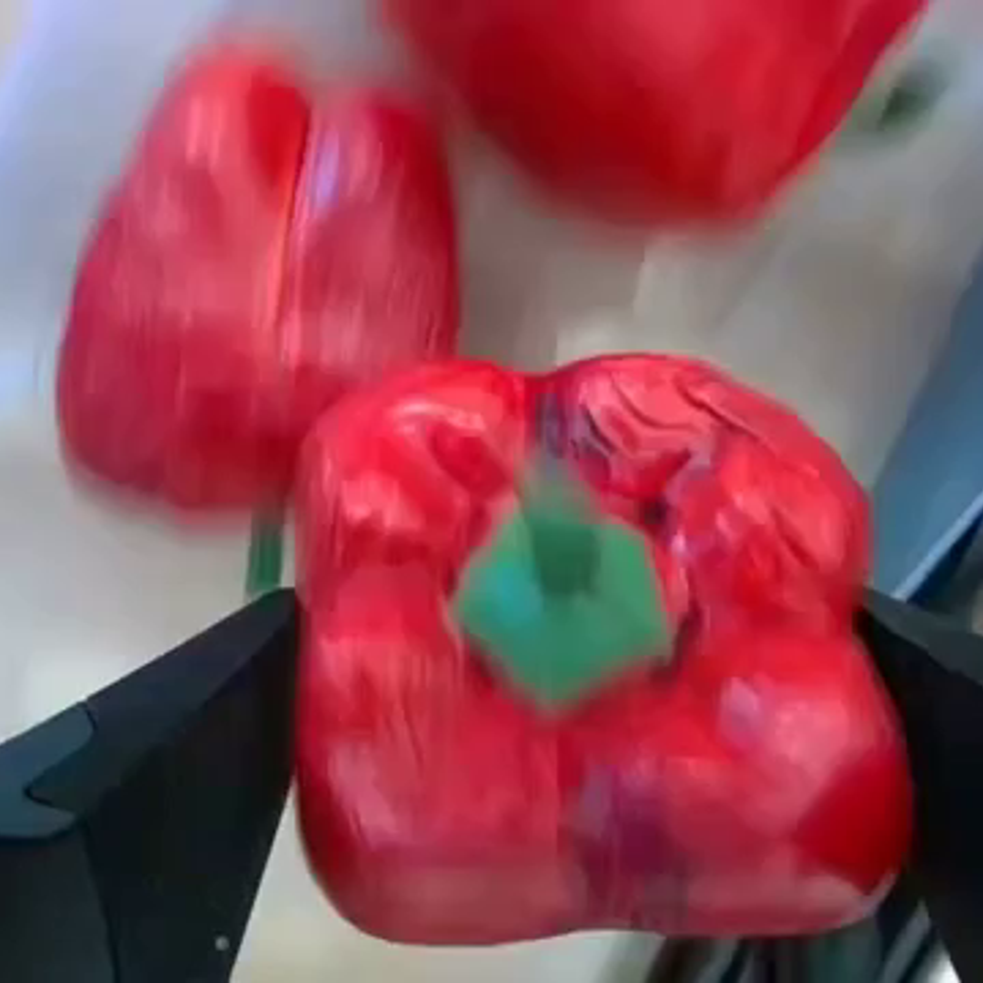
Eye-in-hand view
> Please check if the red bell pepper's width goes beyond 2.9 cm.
Yep.
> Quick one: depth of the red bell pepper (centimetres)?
8.6 cm.
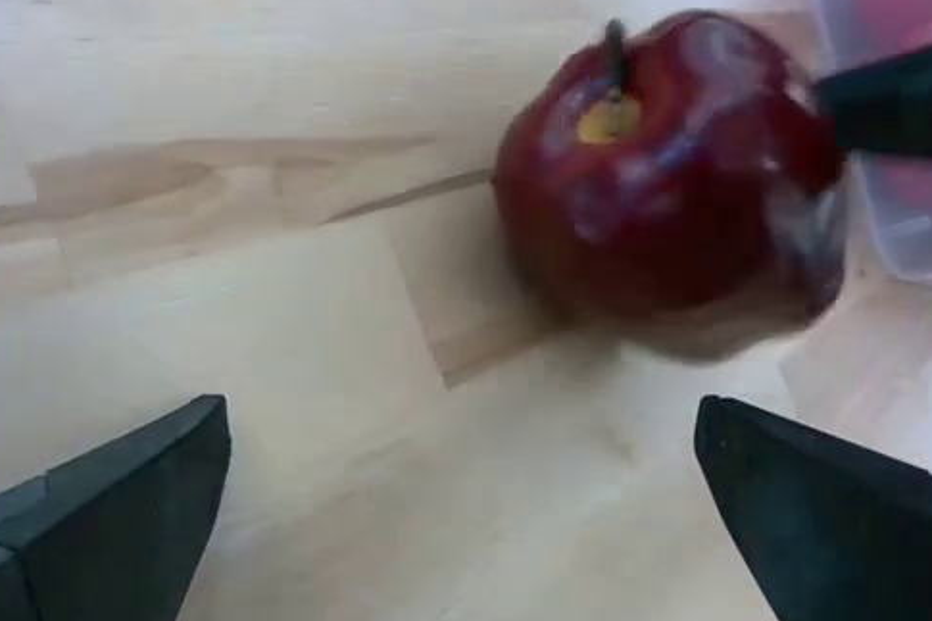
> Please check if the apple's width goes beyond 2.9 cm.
Yep.
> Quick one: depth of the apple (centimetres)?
11.5 cm.
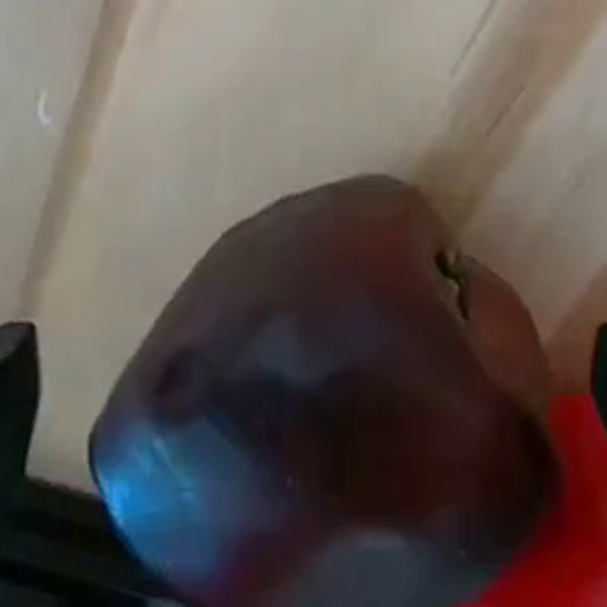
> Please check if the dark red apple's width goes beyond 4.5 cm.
Yep.
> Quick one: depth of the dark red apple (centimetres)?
10.4 cm.
